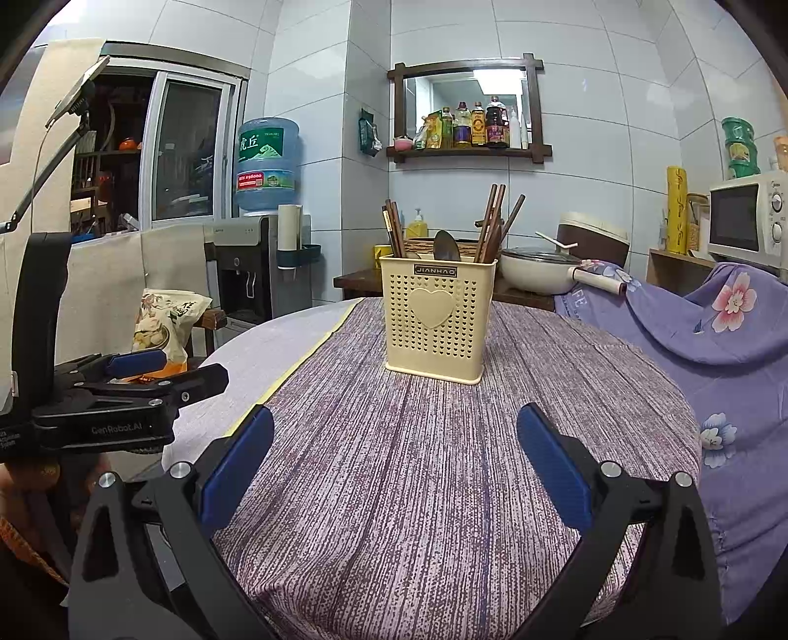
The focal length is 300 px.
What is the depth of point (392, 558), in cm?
15.0
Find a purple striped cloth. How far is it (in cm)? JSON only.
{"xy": [395, 509], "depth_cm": 19.3}
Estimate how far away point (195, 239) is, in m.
1.034
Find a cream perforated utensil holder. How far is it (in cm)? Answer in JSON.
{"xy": [436, 303], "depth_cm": 36.4}
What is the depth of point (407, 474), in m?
0.229
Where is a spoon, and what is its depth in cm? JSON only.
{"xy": [444, 245], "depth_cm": 39.8}
